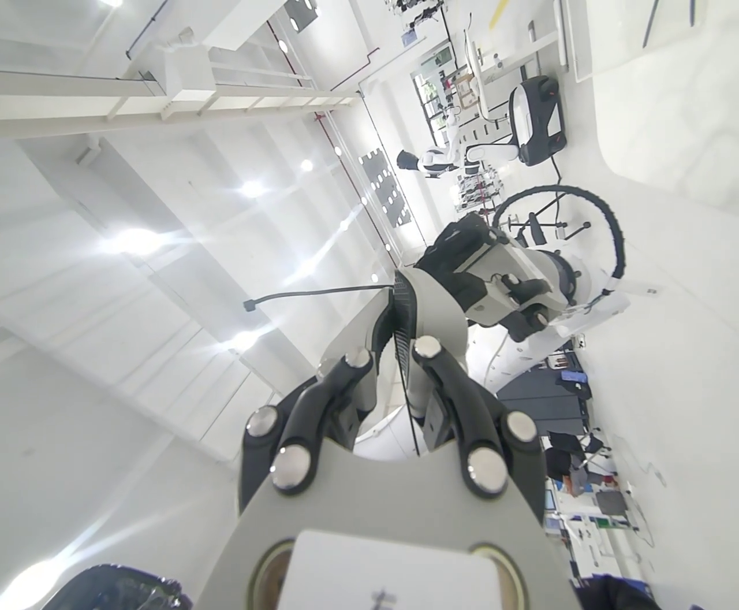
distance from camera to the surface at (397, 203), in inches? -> 282.5 inches
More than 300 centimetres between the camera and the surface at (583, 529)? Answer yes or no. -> yes
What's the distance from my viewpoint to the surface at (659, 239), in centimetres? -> 140.6 centimetres
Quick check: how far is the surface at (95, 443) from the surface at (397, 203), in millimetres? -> 6986 millimetres
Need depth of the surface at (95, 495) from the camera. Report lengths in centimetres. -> 310.5 centimetres
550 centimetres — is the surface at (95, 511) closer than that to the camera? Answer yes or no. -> yes
